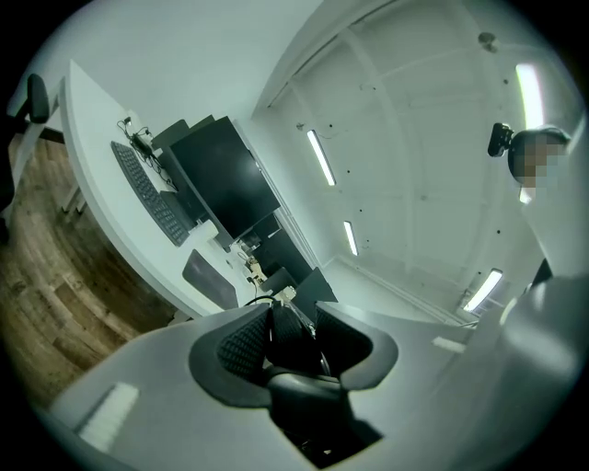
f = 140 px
What's the distance between the point at (209, 168) and the point at (312, 238)?
(A) 391 cm
(B) 275 cm
(C) 792 cm
(D) 556 cm
A
What's the distance between the point at (399, 269) and the point at (174, 159)?
(A) 128 cm
(B) 241 cm
(C) 453 cm
(D) 68 cm
C
What's the distance between the point at (375, 162) and the point at (294, 303)?
(A) 529 cm
(B) 276 cm
B
How far does the camera sit from the point at (209, 168)?
(A) 52 cm
(B) 126 cm
(C) 81 cm
(D) 34 cm
A
please estimate depth for the point at (312, 238)
(A) 1921 cm
(B) 430 cm
(C) 1166 cm
(D) 708 cm
B
Give the depth of the point at (294, 303) relative to the camera.
(A) 685 cm
(B) 345 cm
(C) 174 cm
(D) 88 cm
D
